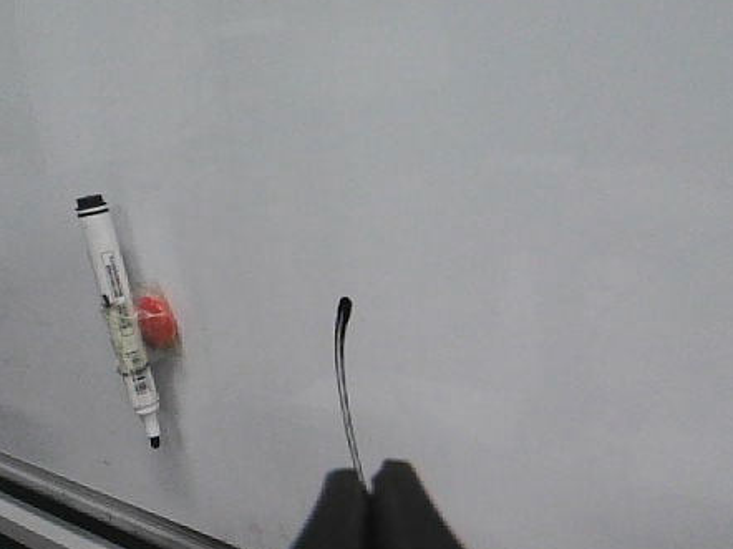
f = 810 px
Looking through the camera, the point at <514, 476> is about 32 centimetres away.
The point at <262, 70> has a depth from the camera of 34 centimetres.
The point at <262, 166> has a depth from the camera of 35 centimetres.
